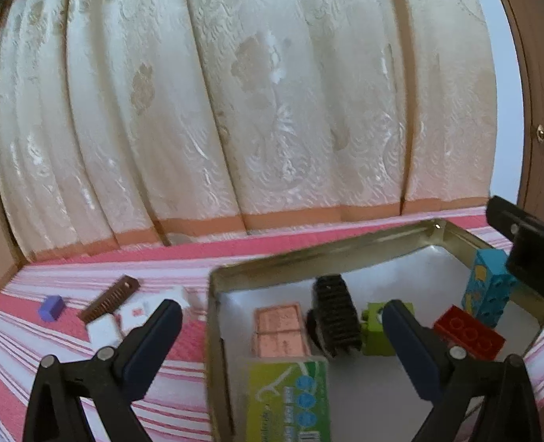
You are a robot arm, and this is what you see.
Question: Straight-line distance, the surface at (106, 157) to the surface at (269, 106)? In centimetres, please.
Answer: Looks like 25.5 centimetres.

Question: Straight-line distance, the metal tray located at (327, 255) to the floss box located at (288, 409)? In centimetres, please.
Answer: Looks like 16.9 centimetres.

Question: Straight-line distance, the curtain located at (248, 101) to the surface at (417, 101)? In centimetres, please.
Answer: Looks like 24.9 centimetres.

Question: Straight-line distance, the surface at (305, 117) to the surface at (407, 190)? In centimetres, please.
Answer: Looks like 21.2 centimetres.

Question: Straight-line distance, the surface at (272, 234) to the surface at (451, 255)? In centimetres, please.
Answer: Looks like 26.4 centimetres.

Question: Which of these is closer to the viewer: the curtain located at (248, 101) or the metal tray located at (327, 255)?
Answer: I'd say the metal tray.

